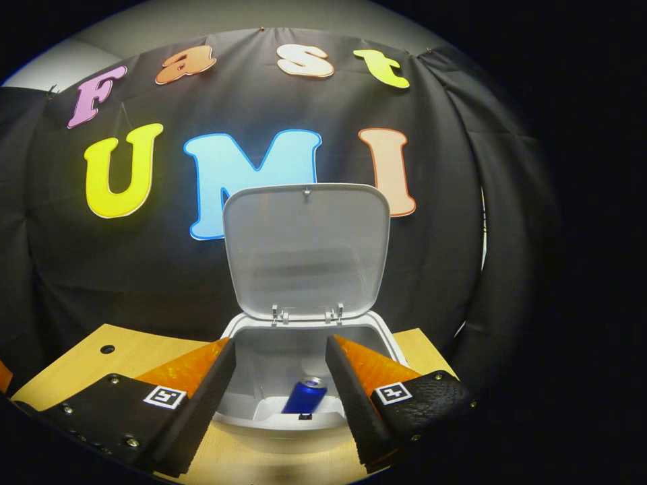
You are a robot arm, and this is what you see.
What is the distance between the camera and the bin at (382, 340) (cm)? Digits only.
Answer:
23.1
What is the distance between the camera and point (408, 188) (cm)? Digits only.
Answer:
57.2
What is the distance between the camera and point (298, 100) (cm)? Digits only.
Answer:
45.8
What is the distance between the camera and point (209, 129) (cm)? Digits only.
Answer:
41.1
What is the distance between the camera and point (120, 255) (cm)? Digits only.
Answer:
38.4
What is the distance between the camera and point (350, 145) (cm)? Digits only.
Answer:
50.9
